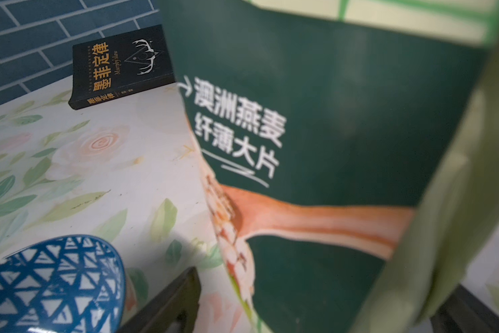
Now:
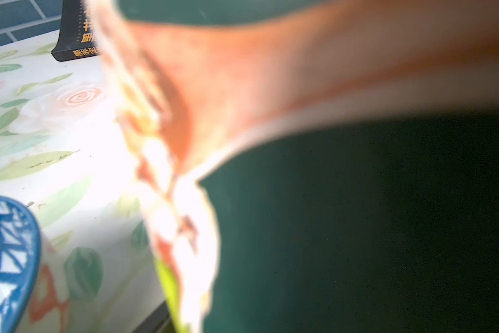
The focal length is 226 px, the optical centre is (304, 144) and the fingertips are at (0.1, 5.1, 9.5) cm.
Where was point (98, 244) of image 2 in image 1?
[141, 264]
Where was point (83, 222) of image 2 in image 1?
[126, 248]
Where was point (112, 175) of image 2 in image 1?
[141, 209]
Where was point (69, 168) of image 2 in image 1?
[105, 206]
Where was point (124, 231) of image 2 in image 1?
[159, 252]
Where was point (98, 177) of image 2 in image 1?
[130, 212]
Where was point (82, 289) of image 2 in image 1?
[135, 297]
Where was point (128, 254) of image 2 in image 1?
[165, 269]
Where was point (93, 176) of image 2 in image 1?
[126, 211]
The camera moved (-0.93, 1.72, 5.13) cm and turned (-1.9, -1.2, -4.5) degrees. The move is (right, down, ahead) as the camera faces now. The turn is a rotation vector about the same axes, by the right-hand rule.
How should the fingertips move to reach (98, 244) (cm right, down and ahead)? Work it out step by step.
Match in image 1: (141, 264)
Lens distortion: small
Corrected for the turn = (141, 264) rotated by (1.9, 1.2, 4.5) degrees = (142, 240)
Disparity in x = 142 - 98 = 44 px
Pixels from centre = 142 - 304 = -162 px
Depth = (focal length * move right - pixels from centre * move ahead) / disparity = (226 * (-0.93) - (-162) * 5.13) / 44 = (-210.18 - (-831.06)) / 44 = 620.88 / 44 = 14.1 cm
Right of the camera ≈ -12.9 cm
Down from the camera ≈ 5.8 cm
Offset = (right, down, depth) - fingertips = (-12.9, 5.8, 14.1) - (0.1, 5.1, 9.5) = (-13.0, 0.7, 4.6) cm
Between the fingers? no
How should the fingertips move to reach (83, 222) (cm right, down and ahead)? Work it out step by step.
Match in image 1: (126, 248)
Lens distortion: small
Corrected for the turn = (126, 248) rotated by (1.9, 1.2, 4.5) degrees = (129, 224)
Disparity in x = 129 - 83 = 46 px
Pixels from centre = 129 - 304 = -175 px
Depth = (focal length * move right - pixels from centre * move ahead) / disparity = (226 * (-0.93) - (-175) * 5.13) / 46 = (-210.18 - (-897.75)) / 46 = 687.57 / 46 = 14.9 cm
Right of the camera ≈ -14.7 cm
Down from the camera ≈ 4.8 cm
Offset = (right, down, depth) - fingertips = (-14.7, 4.8, 14.9) - (0.1, 5.1, 9.5) = (-14.8, -0.3, 5.4) cm
Between the fingers? no
